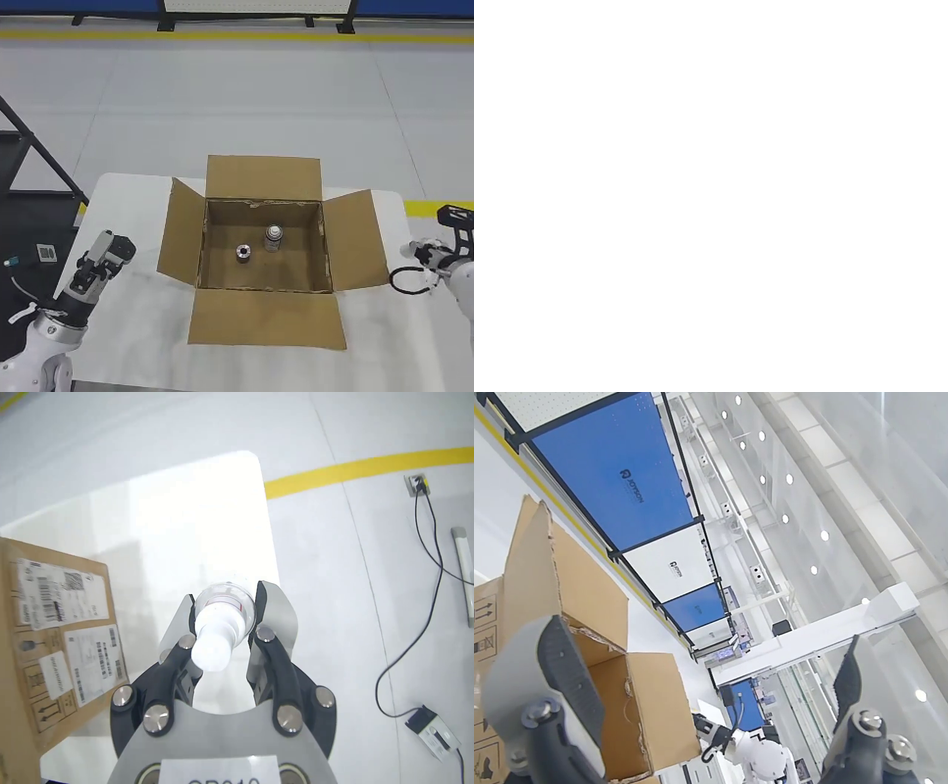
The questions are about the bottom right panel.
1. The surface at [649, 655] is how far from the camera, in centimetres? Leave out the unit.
59.9
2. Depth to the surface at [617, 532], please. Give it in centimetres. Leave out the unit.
317.9
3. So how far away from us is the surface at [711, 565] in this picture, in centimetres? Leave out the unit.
425.3
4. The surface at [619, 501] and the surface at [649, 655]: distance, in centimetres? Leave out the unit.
260.6
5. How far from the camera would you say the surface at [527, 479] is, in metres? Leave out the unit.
2.157
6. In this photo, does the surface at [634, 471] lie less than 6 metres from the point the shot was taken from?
Yep
